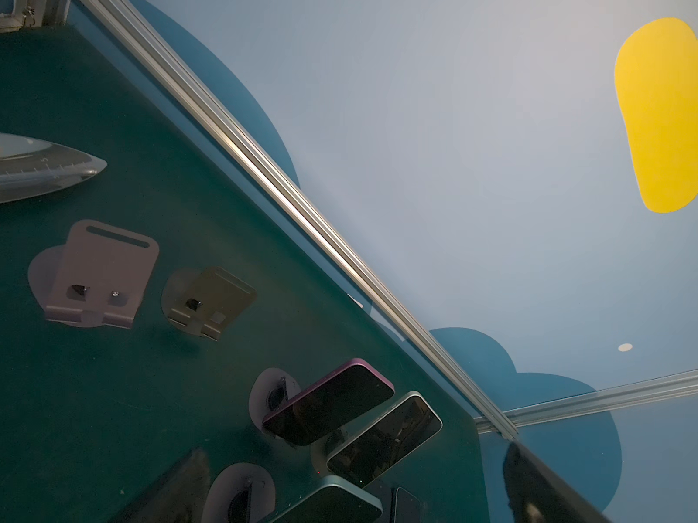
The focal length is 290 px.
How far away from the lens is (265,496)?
12.42 inches

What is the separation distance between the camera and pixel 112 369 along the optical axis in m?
0.273

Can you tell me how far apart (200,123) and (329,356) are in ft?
1.229

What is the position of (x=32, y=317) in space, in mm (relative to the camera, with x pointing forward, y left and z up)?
(252, 269, -44)

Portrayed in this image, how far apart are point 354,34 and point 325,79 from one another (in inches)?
2.31

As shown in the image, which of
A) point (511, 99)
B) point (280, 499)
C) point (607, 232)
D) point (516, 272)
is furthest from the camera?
point (516, 272)

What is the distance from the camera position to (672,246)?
1.479 ft

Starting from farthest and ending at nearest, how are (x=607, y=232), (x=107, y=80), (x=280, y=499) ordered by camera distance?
1. (x=607, y=232)
2. (x=107, y=80)
3. (x=280, y=499)

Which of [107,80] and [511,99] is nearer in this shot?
[511,99]

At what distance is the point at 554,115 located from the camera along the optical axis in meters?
0.382

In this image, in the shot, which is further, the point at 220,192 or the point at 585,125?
the point at 220,192

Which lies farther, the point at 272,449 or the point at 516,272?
the point at 516,272

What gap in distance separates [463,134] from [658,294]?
45.9 centimetres

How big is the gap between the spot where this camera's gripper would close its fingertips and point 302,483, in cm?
34.3

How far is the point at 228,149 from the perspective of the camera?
43.6 centimetres

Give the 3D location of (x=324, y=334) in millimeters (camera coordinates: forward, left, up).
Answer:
(507, 43, -124)

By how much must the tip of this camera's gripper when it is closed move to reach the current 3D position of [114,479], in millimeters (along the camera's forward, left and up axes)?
(148, 201, -112)

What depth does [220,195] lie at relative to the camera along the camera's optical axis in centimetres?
47.4

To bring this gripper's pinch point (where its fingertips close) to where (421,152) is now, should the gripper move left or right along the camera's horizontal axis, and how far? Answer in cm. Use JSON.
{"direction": "right", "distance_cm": 10.4}

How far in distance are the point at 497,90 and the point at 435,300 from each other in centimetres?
35.5

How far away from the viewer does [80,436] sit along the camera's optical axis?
0.236 metres

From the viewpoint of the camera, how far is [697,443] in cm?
55.0

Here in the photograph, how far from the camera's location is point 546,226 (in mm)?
468

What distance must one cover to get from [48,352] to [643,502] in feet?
3.257

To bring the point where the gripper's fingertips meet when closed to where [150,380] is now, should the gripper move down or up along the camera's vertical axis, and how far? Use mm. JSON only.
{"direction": "down", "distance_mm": 52}

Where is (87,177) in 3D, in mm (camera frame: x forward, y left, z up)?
(320, 270, 80)

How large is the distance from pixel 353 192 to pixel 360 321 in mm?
252
